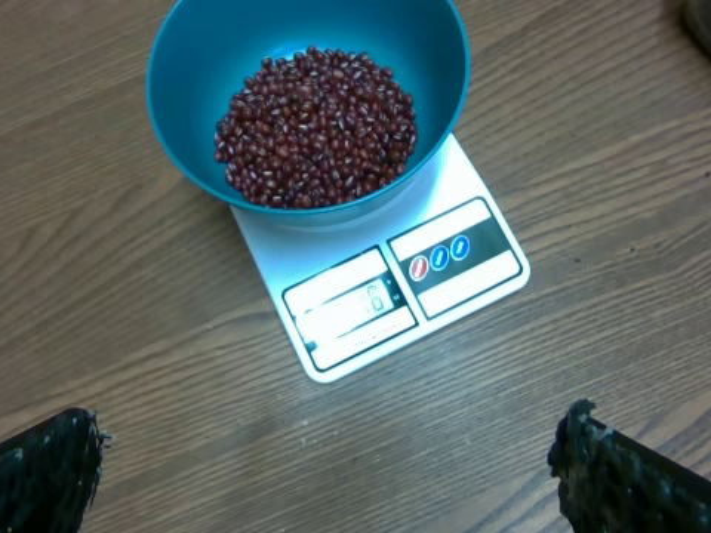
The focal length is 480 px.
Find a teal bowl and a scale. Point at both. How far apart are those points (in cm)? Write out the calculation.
Teal bowl: at (218, 36), depth ≈ 28.8 cm
Scale: at (382, 276), depth ≈ 29.7 cm
Difference across the image ≈ 17.5 cm
Depth difference = 29.7 − 28.8 = 0.9 cm
Total distance = √(difference across the image² + depth difference²) = √(17.5² + 0.9²) = 17.5 cm
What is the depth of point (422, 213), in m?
0.303
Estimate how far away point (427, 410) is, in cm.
29.1
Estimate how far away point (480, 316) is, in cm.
30.4
